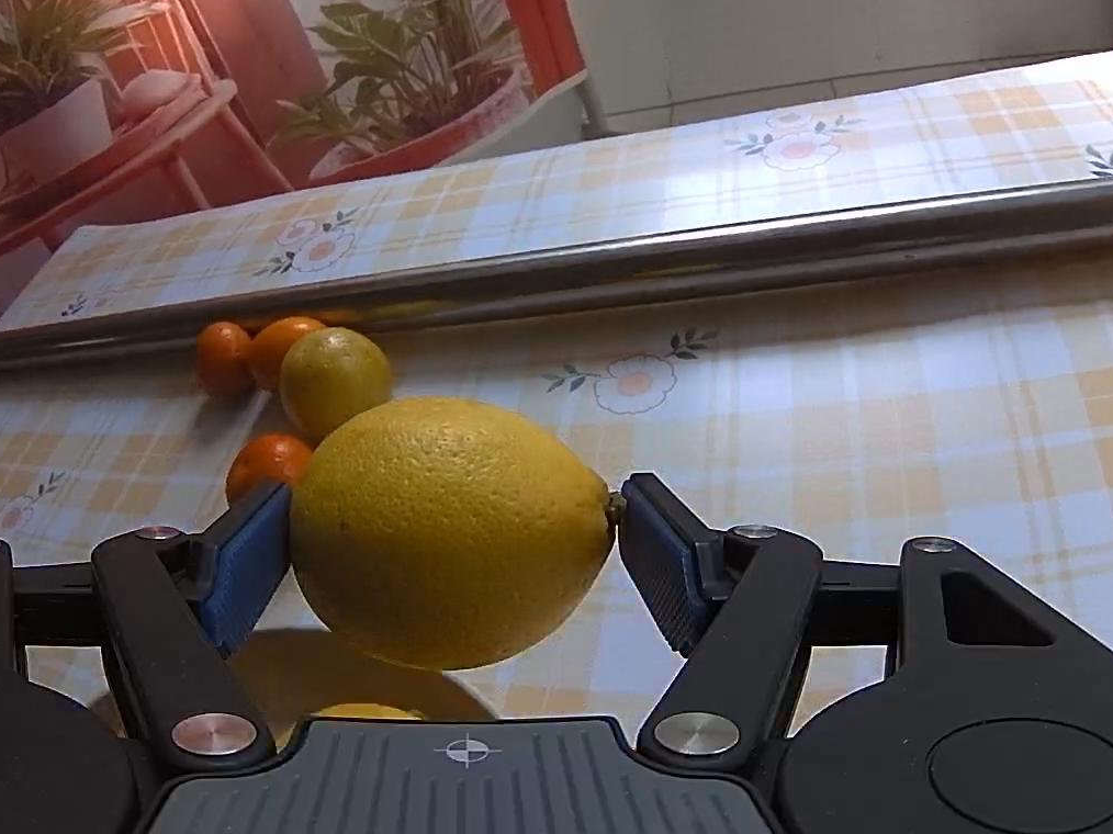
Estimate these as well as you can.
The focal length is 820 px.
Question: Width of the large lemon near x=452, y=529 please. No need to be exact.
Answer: 5 cm.

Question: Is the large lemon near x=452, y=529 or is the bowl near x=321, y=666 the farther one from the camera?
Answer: The bowl.

